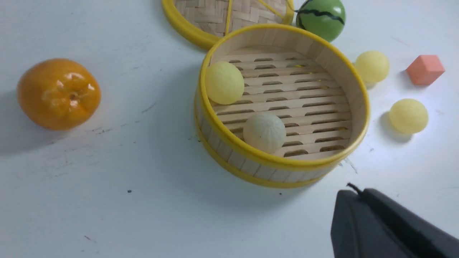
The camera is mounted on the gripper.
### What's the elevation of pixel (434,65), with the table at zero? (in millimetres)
36mm

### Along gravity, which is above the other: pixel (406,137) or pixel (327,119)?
Pixel (327,119)

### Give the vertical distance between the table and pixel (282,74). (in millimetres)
26mm

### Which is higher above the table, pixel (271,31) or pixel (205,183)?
Pixel (271,31)

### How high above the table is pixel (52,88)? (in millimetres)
70mm

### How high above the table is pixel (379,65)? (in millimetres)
37mm

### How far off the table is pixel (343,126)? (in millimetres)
26mm

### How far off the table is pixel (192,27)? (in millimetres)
20mm

